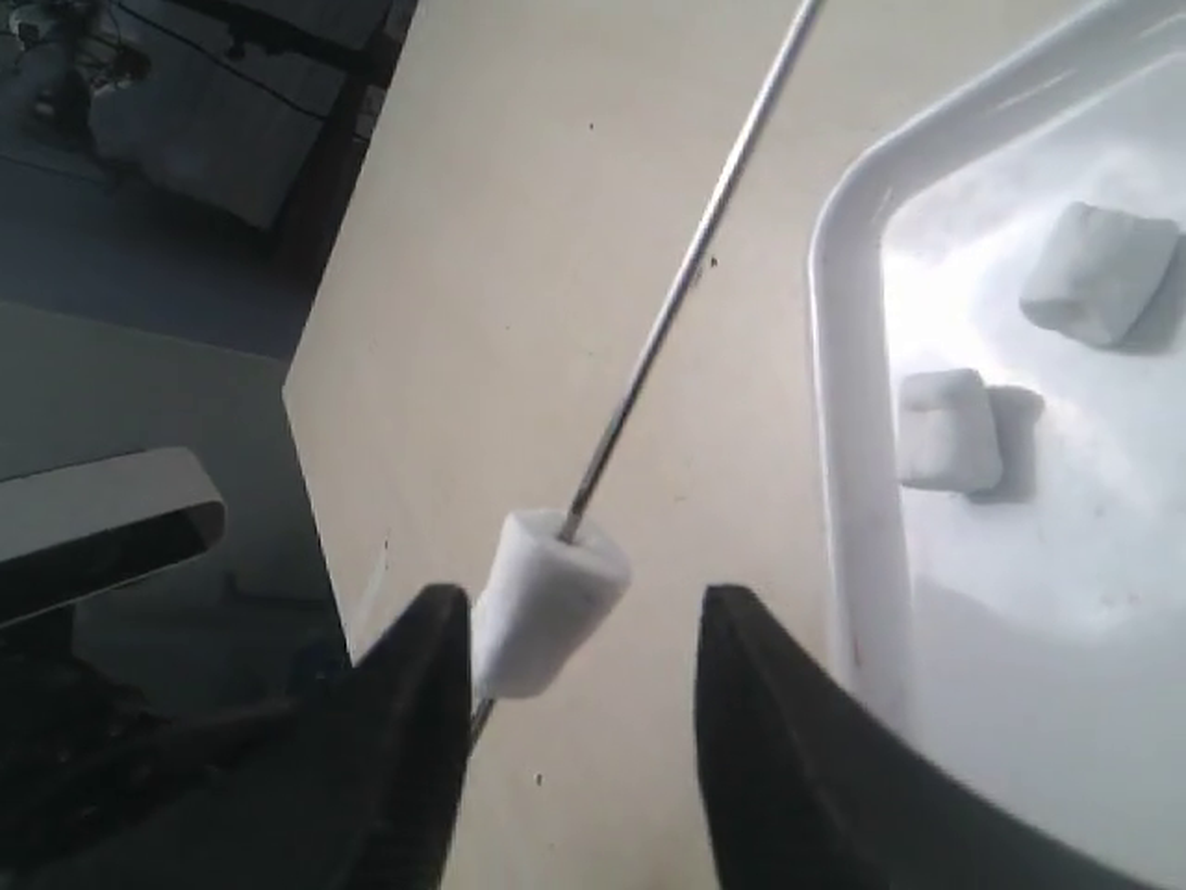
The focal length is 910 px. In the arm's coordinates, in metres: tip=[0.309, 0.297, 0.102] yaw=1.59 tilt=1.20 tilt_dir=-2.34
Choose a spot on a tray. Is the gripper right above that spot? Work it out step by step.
Tray: at (1007, 625)
Going straight down, the gripper lands at: (1092, 692)
Gap right in the picture ≈ -0.016 m
Gap up in the picture ≈ 0.014 m
Picture right, in the arm's axes = (cos(yaw), sin(yaw)) = (cos(1.59), sin(1.59)) = (-0.019, 1.000)
Picture up, in the arm's axes = (-sin(yaw), cos(yaw)) = (-1.000, -0.019)
Move = gap right × picture right + gap up × picture up = -0.016 × (-0.019, 1.000) + 0.014 × (-1.000, -0.019) = (-0.014, -0.016) m
New position = tip + move = (0.309, 0.297) + (-0.014, -0.016) = (0.295, 0.281) m
Length of the move = √((-0.014)² + (-0.016)²) = 0.021 m
Lined up (within 0.02 m)? 0.021 ≥ 0.02, so no
